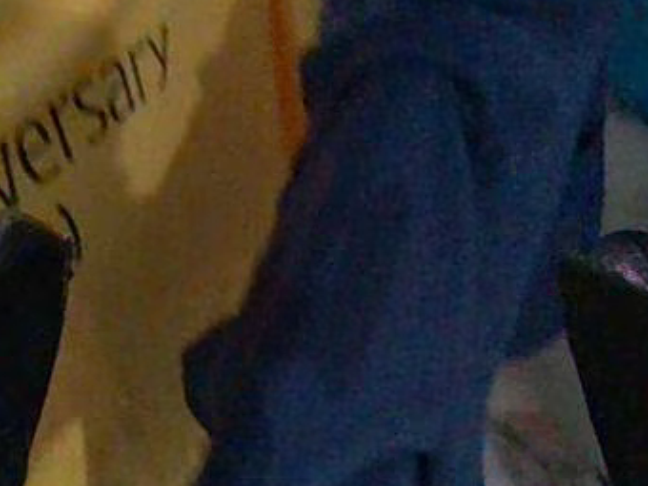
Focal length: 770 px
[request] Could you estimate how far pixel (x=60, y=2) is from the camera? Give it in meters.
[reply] 0.235
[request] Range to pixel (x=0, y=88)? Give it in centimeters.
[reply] 21.5
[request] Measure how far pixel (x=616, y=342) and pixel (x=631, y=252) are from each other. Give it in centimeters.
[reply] 1.1
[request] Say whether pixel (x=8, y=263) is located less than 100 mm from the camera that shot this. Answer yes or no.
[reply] Yes
